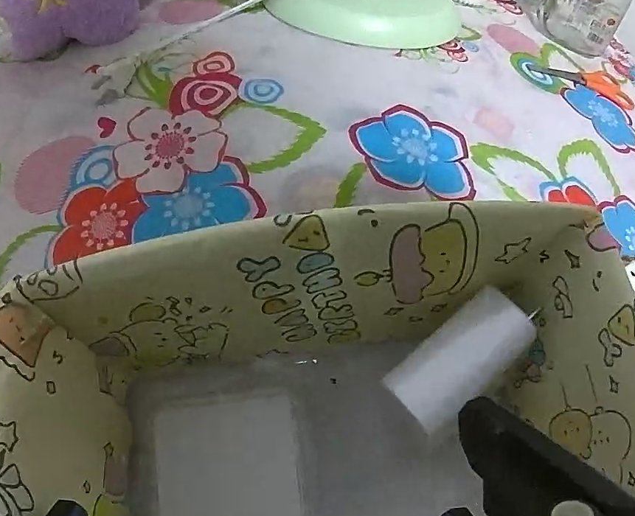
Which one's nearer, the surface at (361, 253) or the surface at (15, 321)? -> surface at (15, 321)
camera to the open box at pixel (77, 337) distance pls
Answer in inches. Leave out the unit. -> 5.1
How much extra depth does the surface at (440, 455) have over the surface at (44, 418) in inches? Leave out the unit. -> 2.8
